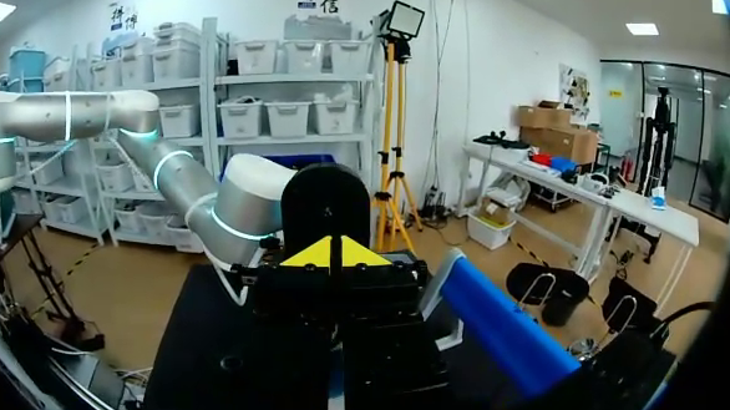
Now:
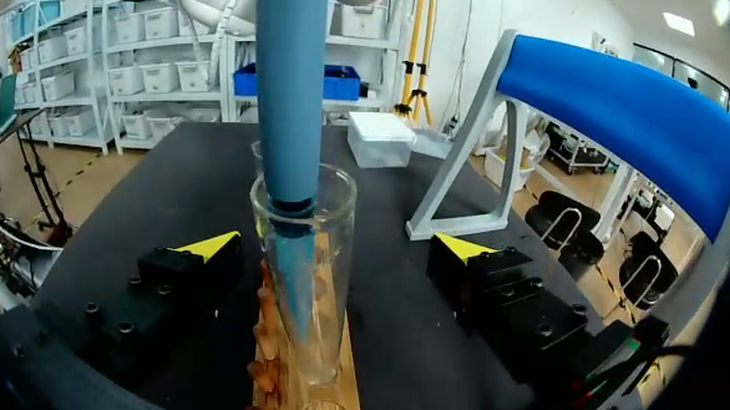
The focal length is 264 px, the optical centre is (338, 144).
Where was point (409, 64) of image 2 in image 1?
[384, 154]
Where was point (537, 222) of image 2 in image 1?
[517, 286]
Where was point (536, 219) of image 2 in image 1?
[516, 284]
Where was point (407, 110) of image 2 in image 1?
[387, 196]
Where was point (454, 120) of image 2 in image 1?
[433, 188]
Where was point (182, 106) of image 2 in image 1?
hidden
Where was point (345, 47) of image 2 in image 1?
[322, 143]
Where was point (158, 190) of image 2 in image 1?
[201, 344]
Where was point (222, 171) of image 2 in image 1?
[245, 324]
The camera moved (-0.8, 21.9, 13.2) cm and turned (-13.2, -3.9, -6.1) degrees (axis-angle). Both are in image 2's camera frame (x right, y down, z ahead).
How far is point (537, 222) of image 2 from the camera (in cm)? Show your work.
Same point in image 1: (517, 286)
Lens distortion: too large to triangulate
Estimated depth ≈ 86.3 cm
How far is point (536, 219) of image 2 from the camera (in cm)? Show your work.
Same point in image 1: (516, 284)
Lens distortion: too large to triangulate
Estimated depth ≈ 88.2 cm
